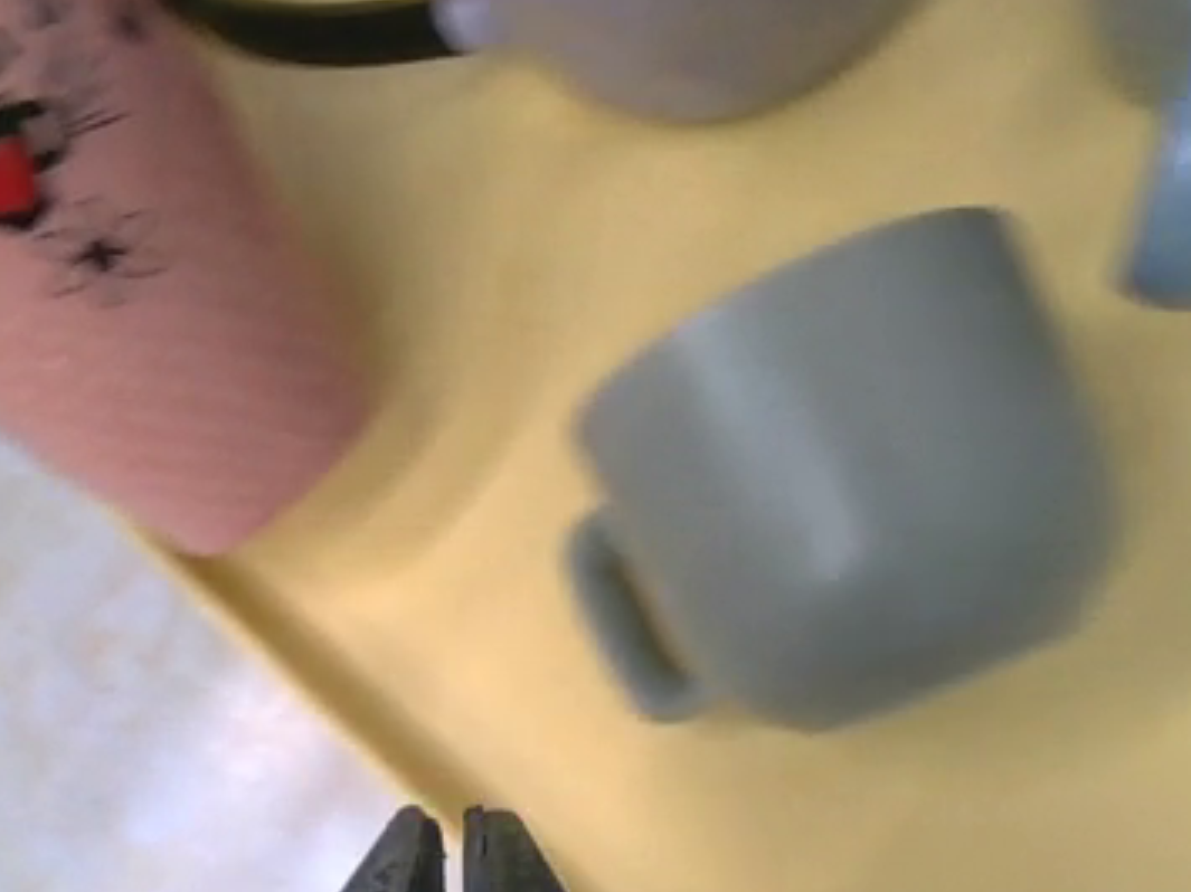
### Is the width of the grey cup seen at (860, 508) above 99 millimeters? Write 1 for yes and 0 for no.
0

